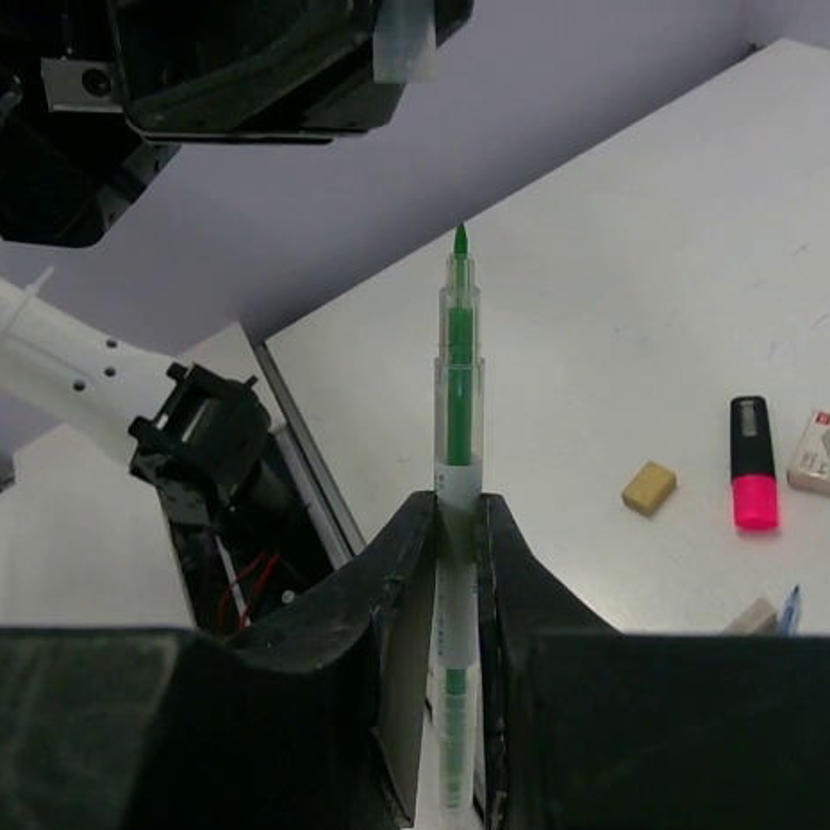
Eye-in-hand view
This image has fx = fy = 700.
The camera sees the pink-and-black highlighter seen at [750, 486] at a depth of 44.0 cm.
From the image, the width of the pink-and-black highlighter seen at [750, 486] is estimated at 2.6 cm.
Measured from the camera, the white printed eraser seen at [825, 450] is 44.1 cm away.
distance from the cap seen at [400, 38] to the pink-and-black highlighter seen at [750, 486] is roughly 39.1 cm
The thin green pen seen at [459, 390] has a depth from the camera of 14.0 cm.
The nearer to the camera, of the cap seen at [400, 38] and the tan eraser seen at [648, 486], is the cap.
